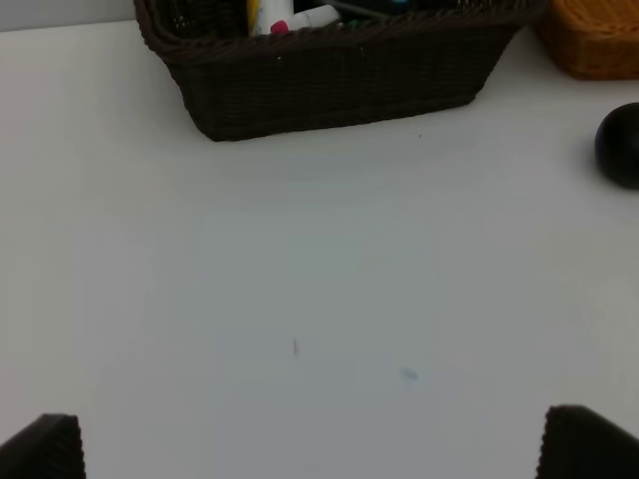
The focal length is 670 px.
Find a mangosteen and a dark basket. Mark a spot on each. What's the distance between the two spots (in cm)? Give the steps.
Mangosteen: pixel (618, 145), depth ≈ 49.8 cm
Dark basket: pixel (341, 78), depth ≈ 50.6 cm
Difference across the image ≈ 21.0 cm
Depth difference = 50.6 − 49.8 = 0.8 cm
Straight-line distance = √(difference across the image² + depth difference²) = √(21.0² + 0.8²) = 21.0 cm
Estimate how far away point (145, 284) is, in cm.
45.5
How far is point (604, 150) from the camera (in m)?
0.510
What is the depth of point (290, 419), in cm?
39.9
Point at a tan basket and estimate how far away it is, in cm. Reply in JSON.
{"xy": [595, 43], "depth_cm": 55.5}
